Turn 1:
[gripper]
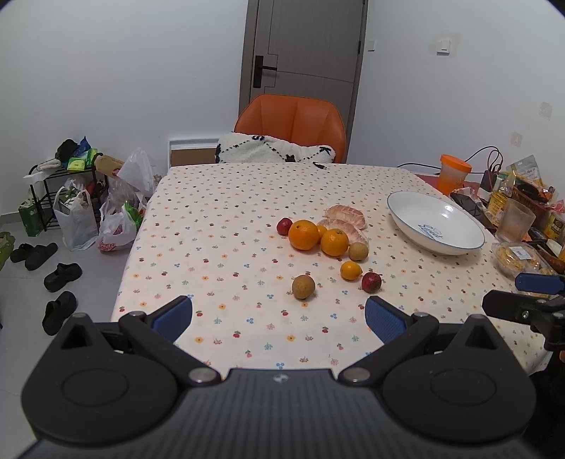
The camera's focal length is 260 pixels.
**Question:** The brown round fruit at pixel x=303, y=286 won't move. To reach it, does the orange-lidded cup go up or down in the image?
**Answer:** down

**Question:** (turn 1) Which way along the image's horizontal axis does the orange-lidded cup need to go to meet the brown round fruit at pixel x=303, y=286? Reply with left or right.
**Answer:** left

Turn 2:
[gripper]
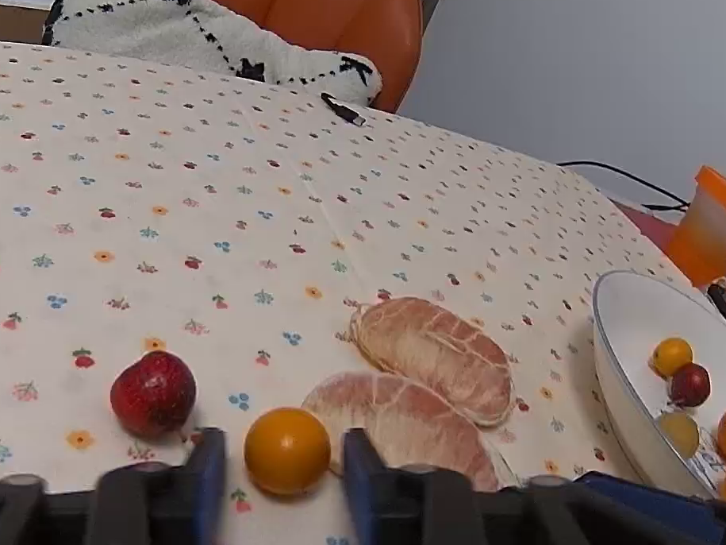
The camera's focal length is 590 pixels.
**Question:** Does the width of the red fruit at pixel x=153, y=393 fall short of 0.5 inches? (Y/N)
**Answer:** N

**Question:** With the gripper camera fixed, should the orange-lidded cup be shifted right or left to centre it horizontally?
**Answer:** left

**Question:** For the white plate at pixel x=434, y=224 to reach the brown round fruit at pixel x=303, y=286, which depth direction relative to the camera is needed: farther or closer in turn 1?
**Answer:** closer

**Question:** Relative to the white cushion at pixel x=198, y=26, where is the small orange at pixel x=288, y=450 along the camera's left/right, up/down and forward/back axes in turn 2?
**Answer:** right by 4.8 inches; down by 16.2 inches; back by 22.4 inches

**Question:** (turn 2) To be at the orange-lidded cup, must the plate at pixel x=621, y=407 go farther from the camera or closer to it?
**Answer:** farther

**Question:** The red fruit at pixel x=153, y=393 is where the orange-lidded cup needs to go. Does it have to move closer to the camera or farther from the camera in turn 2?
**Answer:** closer

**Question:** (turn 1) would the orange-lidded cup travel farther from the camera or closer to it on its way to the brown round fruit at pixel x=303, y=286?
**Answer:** closer

